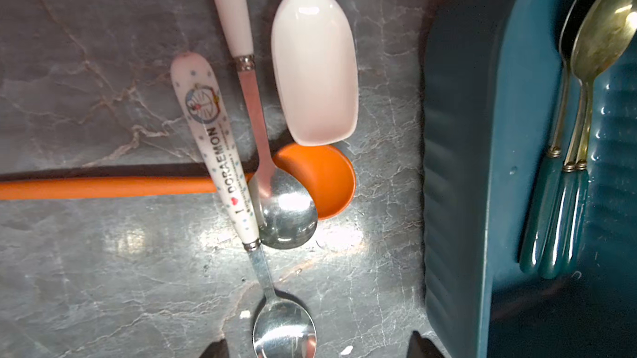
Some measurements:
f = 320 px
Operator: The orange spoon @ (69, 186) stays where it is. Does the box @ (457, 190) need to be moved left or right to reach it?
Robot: Left
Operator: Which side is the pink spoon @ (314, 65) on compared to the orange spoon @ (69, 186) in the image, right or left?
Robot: Right
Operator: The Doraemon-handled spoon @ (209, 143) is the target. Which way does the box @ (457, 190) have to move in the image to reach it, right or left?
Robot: Left
